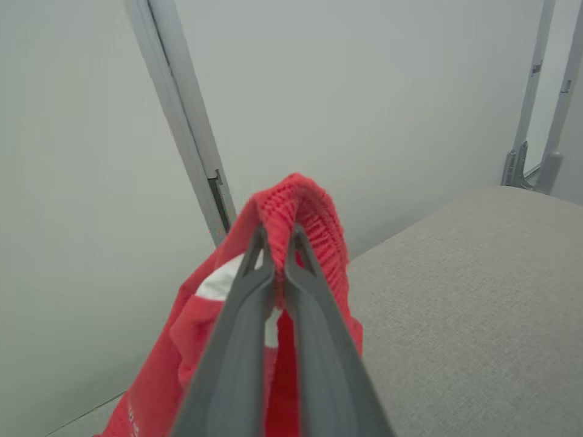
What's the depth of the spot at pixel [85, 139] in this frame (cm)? Approximately 44.1 centimeters
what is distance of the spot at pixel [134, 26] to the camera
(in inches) Approximately 16.3 inches
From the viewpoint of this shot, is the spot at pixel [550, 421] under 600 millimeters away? Yes
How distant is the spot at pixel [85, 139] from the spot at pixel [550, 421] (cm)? Approximately 66.3 centimeters
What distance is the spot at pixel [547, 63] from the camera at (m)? Approximately 0.824 meters
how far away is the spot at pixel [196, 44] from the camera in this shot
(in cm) Approximately 46.0 centimeters
